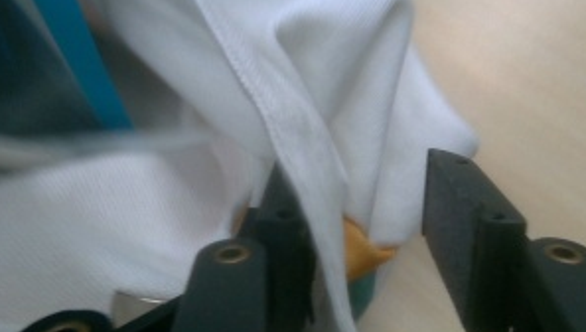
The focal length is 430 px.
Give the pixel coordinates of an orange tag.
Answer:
[362,253]

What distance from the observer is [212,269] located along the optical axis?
0.067 meters

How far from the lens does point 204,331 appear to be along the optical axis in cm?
5.5

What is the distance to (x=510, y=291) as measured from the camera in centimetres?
7.3

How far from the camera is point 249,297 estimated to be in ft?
0.200

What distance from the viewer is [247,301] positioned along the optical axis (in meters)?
0.060
